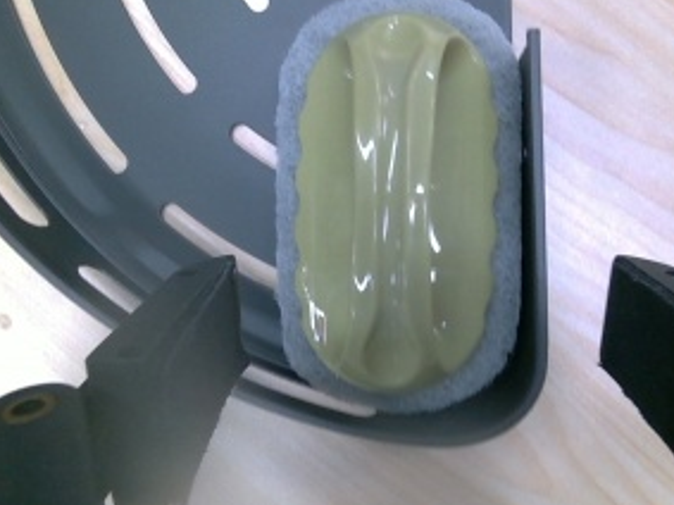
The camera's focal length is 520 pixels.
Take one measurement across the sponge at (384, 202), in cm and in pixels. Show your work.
Actual span ≈ 7.8 cm
Endpoints: (277, 202), (518, 202)
Span in pixels = 518 − 277 = 241 px
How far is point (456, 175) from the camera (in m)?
0.15
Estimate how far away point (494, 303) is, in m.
0.17
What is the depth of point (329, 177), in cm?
15.9
